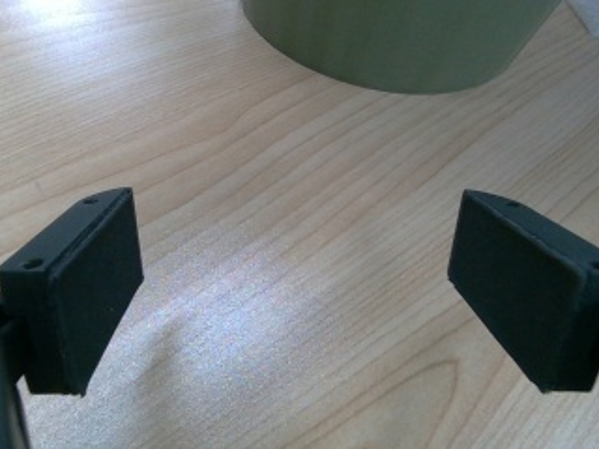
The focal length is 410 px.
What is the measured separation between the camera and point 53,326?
63 mm

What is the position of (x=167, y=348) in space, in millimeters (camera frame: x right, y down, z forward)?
(-40, 37, 119)

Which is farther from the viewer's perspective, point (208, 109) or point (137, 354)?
point (208, 109)

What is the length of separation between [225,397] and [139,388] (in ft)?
0.081

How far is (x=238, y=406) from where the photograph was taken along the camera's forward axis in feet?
0.374

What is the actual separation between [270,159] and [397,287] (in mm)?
70

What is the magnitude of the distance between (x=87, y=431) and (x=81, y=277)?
60mm

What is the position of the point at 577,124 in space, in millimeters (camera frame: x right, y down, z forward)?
(134, -49, 205)

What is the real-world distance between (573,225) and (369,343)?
102 mm

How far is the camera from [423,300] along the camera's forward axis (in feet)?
0.462

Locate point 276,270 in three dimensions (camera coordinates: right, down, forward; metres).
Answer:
(-0.008, 0.016, 0.139)

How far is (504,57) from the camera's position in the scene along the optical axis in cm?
20.1

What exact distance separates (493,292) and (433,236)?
6.4 centimetres

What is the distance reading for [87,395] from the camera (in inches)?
4.29

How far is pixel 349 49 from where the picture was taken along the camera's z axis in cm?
18.3

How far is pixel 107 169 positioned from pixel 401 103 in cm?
13.4

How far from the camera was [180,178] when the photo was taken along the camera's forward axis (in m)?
0.153

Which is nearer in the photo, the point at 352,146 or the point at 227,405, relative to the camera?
the point at 227,405

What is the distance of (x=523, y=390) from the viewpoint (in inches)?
5.08

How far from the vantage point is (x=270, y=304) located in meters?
0.132

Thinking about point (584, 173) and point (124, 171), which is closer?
point (124, 171)

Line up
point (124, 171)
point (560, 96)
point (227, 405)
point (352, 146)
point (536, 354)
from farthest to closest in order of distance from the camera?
point (560, 96) > point (352, 146) > point (124, 171) > point (227, 405) > point (536, 354)

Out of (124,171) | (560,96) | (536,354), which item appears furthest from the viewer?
(560,96)
